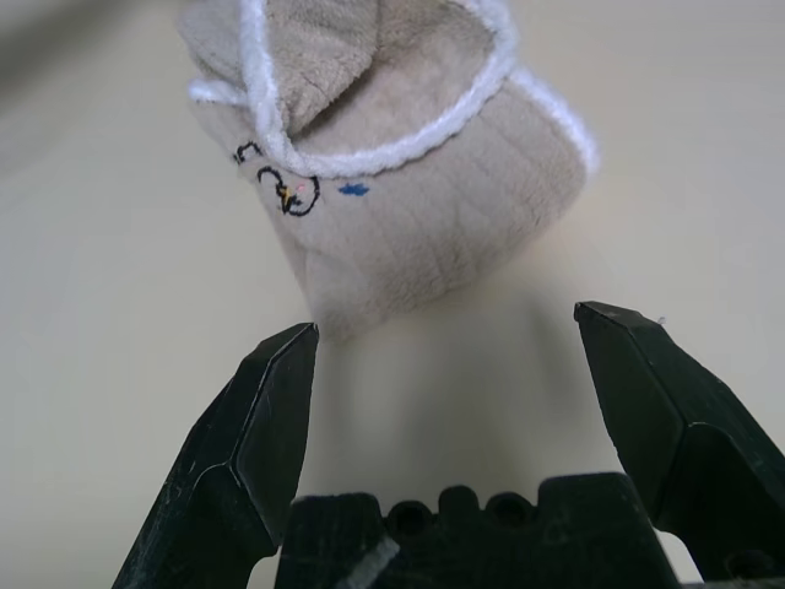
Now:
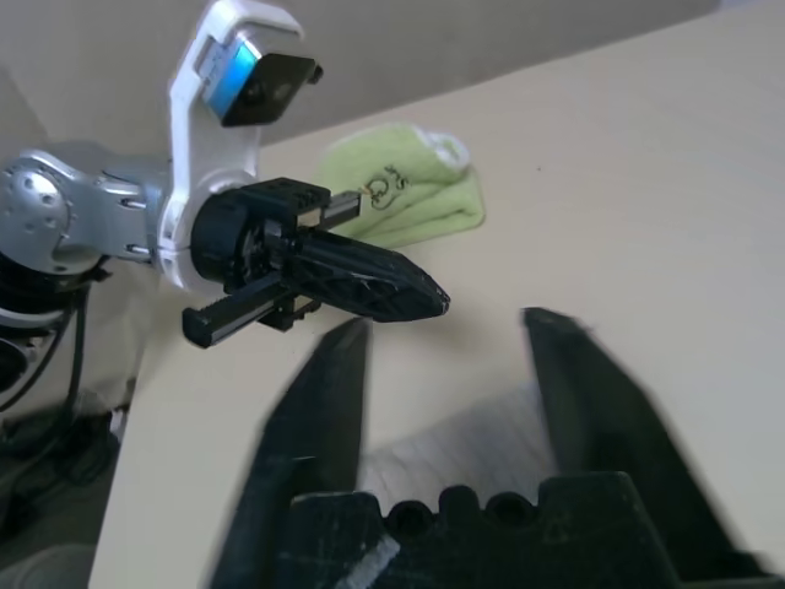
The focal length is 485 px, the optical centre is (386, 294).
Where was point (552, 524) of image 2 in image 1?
on the gripper
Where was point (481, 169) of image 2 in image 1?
out of view
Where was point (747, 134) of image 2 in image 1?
out of view
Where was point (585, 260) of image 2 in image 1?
out of view
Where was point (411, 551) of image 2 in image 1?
on the gripper
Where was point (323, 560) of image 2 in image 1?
on the gripper
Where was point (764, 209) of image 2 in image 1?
out of view
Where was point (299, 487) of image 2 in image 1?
on the gripper
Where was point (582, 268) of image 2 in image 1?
out of view
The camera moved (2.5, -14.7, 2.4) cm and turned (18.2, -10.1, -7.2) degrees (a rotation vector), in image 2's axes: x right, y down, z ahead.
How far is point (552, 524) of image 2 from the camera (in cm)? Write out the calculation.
In image 1: it moves with the camera, so can't triangulate
Estimated depth ≈ 6.0 cm
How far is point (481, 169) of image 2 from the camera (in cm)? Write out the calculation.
In image 1: out of view, so can't triangulate
Estimated depth ≈ 50.0 cm
